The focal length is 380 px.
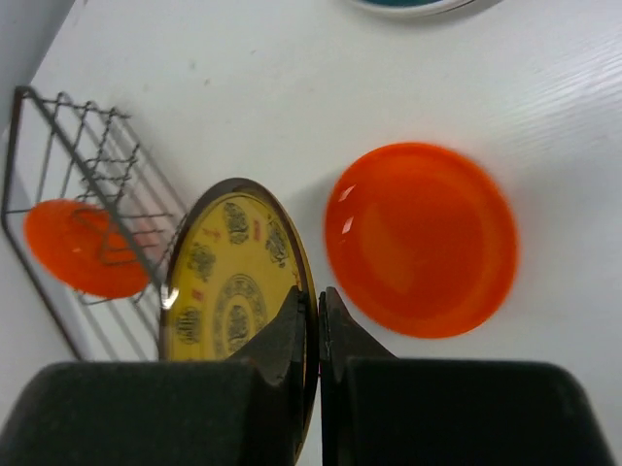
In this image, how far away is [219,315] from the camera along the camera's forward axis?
0.672 ft

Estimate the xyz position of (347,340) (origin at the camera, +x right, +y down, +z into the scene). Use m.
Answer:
(0.008, 0.024, 0.090)

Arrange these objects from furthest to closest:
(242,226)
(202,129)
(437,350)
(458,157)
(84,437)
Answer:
(202,129), (437,350), (458,157), (242,226), (84,437)

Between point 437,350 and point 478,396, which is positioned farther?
point 437,350

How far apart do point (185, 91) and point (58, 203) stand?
201 millimetres

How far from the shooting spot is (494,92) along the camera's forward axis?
9.38 inches

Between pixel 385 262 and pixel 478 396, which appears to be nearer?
pixel 478 396

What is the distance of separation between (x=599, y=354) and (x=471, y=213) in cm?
12.0

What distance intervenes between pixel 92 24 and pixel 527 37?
49.9 cm

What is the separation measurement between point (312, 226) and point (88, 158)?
1.279 ft

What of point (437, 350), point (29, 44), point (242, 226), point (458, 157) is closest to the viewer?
point (242, 226)

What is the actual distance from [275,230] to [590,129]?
7.55 inches

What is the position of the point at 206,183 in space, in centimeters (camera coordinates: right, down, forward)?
(-11.9, -6.0, 41.4)

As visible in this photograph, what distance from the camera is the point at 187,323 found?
0.225 meters

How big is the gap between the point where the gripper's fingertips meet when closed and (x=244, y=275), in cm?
5.2

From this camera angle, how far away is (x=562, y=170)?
0.746 ft

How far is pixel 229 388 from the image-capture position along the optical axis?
0.033 metres

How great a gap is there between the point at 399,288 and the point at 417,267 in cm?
2.4

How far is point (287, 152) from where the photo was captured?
34.3 centimetres

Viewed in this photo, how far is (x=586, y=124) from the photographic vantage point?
0.215 m

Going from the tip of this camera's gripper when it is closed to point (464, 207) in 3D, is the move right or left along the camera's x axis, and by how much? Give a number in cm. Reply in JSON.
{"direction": "right", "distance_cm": 10.4}

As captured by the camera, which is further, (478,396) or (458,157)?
(458,157)

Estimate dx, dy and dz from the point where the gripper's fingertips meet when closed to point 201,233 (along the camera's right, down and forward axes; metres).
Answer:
(-0.062, -0.026, 0.065)

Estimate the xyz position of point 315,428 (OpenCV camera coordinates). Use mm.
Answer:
(0, 210, 414)

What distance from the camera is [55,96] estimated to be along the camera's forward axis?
0.563 m

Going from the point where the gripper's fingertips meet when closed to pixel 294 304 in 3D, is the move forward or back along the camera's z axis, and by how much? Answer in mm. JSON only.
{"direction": "back", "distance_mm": 28}

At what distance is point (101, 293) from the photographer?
1.349 feet
